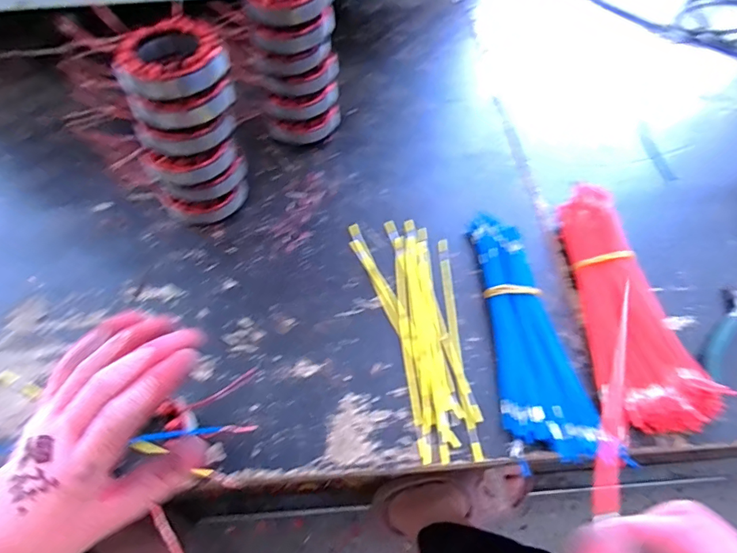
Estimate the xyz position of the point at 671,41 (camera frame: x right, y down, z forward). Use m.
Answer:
(0.488, -0.377, 0.721)

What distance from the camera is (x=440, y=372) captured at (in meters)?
0.409

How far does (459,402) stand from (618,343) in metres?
0.156

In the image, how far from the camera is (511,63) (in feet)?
2.197

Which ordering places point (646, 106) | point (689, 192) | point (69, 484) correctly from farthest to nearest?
point (646, 106) → point (689, 192) → point (69, 484)

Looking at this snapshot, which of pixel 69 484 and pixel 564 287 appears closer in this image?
pixel 69 484

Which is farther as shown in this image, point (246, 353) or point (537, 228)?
point (537, 228)

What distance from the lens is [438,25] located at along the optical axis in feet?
2.412

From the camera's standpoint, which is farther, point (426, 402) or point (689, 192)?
point (689, 192)

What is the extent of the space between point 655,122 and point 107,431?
708 mm

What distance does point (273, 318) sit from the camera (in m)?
0.451

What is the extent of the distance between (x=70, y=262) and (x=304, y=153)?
29.5cm

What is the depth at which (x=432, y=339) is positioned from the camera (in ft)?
1.406

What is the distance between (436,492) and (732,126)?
654 millimetres

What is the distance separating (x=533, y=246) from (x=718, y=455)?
0.605m

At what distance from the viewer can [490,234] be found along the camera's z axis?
1.576ft

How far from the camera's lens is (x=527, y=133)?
1.914ft

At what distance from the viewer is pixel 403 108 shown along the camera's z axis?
24.57 inches

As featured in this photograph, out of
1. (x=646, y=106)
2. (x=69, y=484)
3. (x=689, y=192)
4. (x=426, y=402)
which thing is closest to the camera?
(x=69, y=484)

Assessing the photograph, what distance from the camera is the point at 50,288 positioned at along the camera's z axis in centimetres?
47.3

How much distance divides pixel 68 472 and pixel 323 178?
1.336 ft

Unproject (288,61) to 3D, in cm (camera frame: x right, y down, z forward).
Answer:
(-8.8, -23.5, 49.5)

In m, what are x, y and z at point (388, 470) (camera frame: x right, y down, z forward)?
(0.017, 0.161, 0.371)
